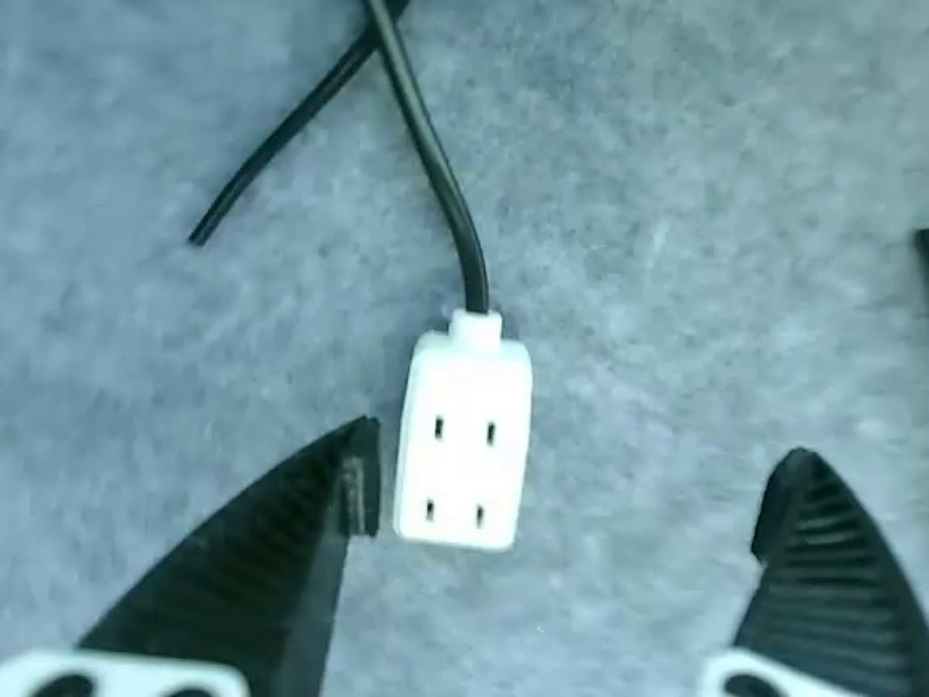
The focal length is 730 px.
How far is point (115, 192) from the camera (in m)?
0.17
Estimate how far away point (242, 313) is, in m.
0.17
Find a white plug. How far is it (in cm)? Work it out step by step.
Location: (465, 426)
Endpoints: (451, 543), (479, 314)
Apparent size = √((479 − 451)² + (543 − 314)²) = 231 px
True size ≈ 5.4 cm
Depth = focal length × true size / apparent size = 730 × 5.4 / 231 = 17.1 cm
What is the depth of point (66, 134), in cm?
16.0
